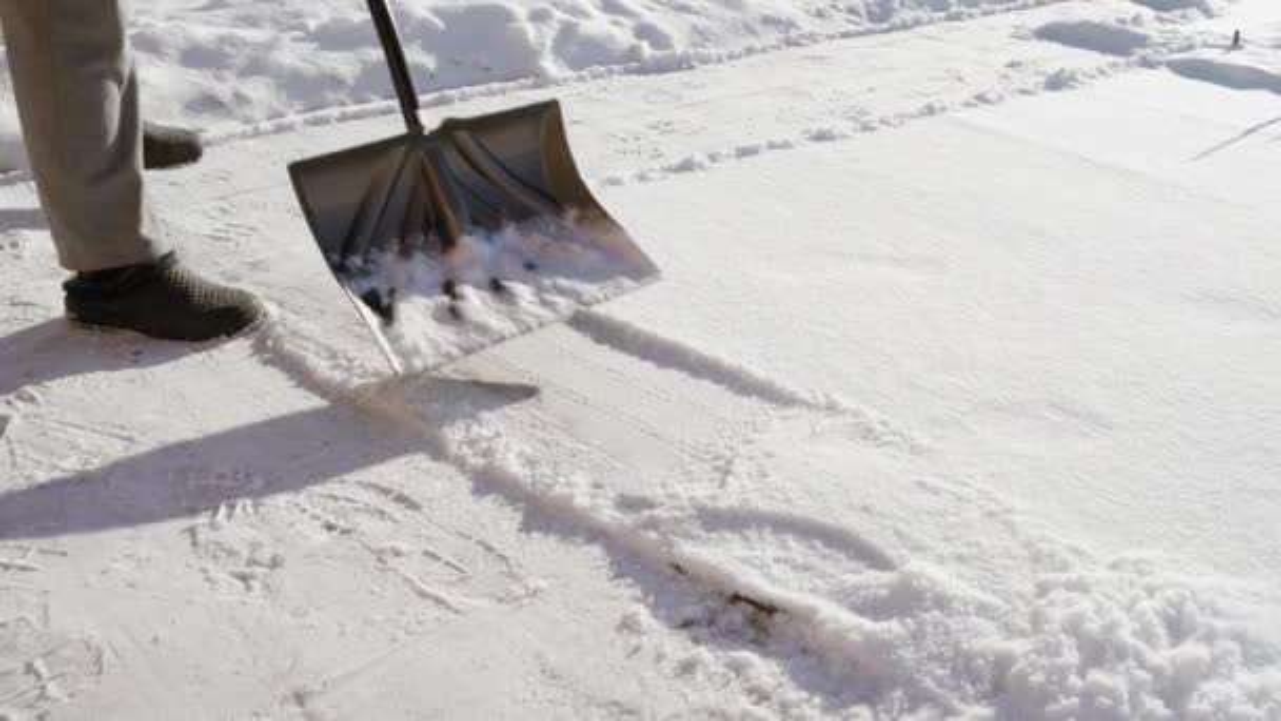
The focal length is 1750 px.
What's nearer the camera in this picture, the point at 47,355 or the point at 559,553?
The point at 559,553.

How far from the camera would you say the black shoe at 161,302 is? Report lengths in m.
2.34 meters.

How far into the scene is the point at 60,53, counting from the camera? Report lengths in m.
2.21 meters.

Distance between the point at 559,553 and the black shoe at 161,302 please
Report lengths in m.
0.73 meters.

